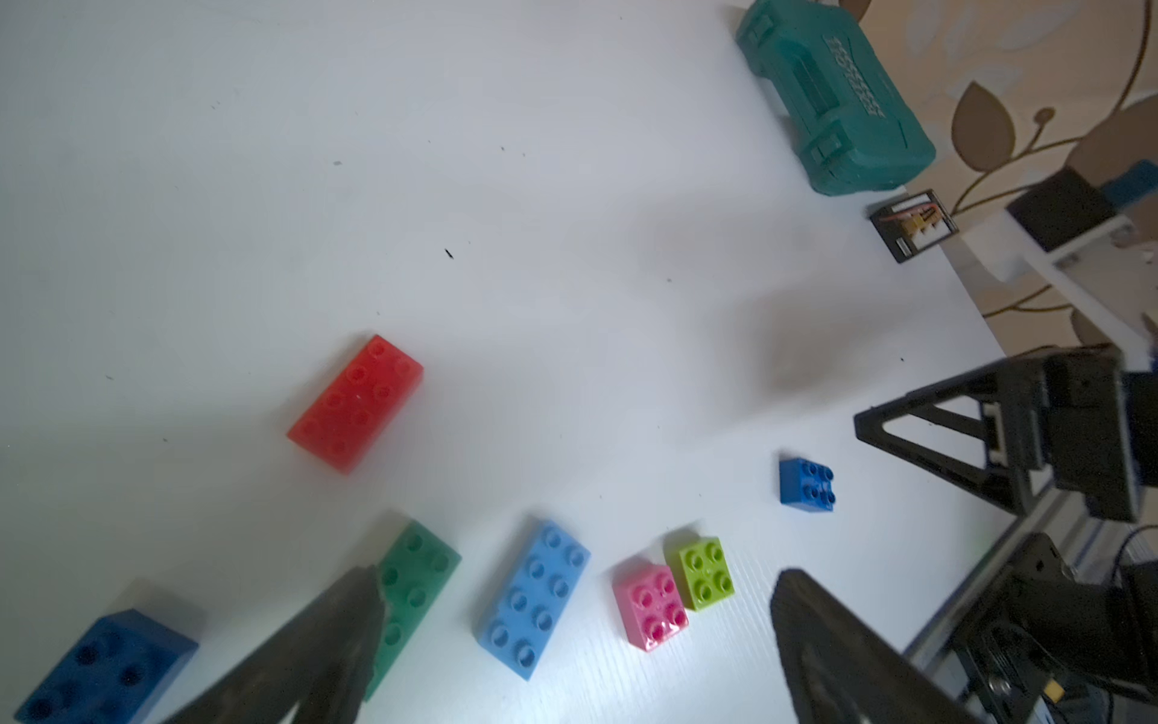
> For my lab report, what is the width of the light-blue brick at pixel x=532, y=602? Tell me briefly.
Around 32 mm, I'd say.
> How far apart are the light-blue brick at pixel x=532, y=602 and the green brick at pixel x=414, y=583 in real space, point to point? Tell me briefly.
Roughly 59 mm in a straight line.
